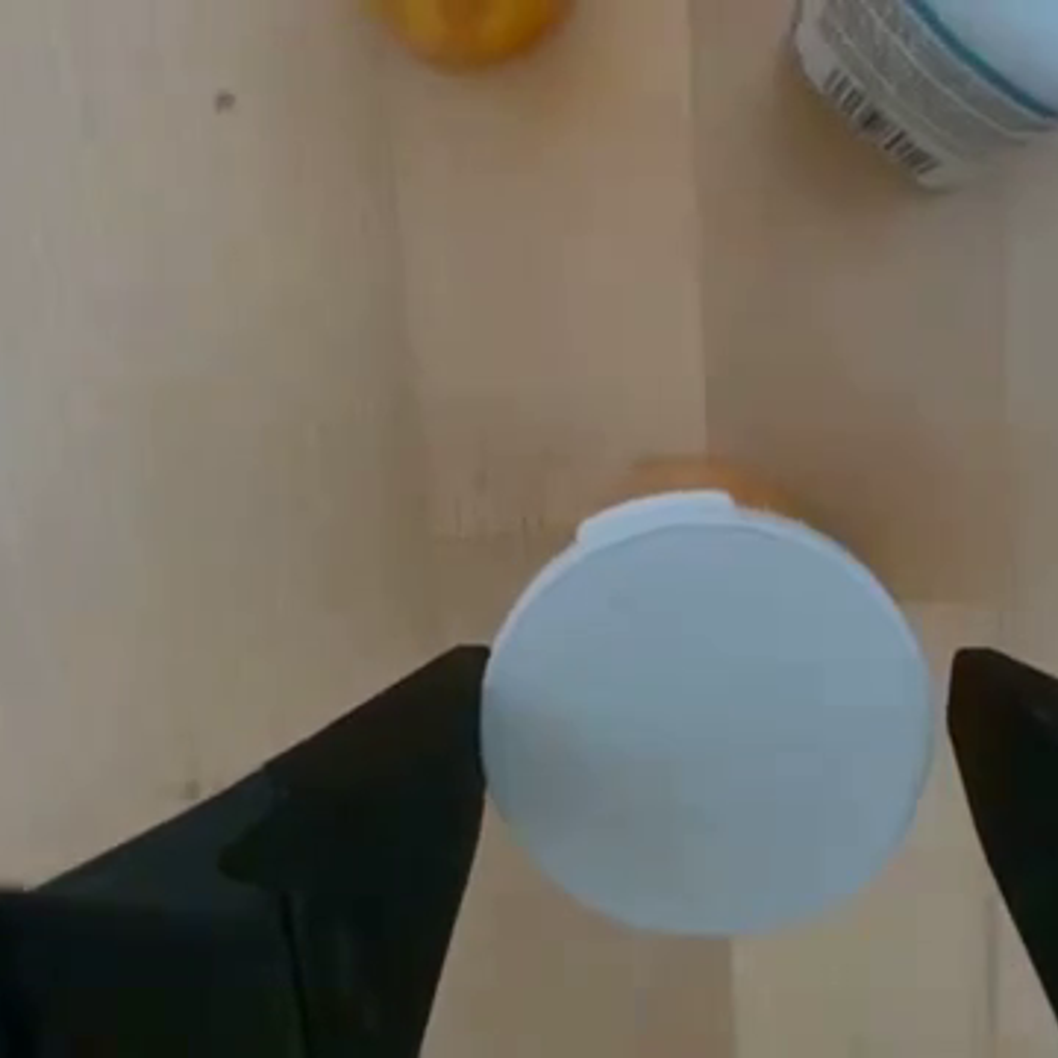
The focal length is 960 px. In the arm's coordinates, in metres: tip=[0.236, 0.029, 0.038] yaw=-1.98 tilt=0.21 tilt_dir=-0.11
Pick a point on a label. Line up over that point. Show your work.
Label: at (980, 77)
Where the gripper would land: (726, 695)
Gap right in the image: about 0.024 m
Gap up in the image: about 0.066 m
Image right, in the arm's axes = (cos(yaw), sin(yaw)) = (cos(-1.98), sin(-1.98)) = (-0.398, -0.917)
Image up, in the arm's axes = (-sin(yaw), cos(yaw)) = (0.917, -0.398)
Move = gap right * image right + gap up * image up = 0.024 * (-0.398, -0.917) + 0.066 * (0.917, -0.398) = (0.051, -0.048) m
Target = tip + move = (0.236, 0.029) + (0.051, -0.048) = (0.287, -0.019) m
Length of the move = sqrt(0.051^2 + (-0.048)^2) = 0.070 m
Lined up before moving (within 0.02 m)? 0.070 >= 0.02, so no
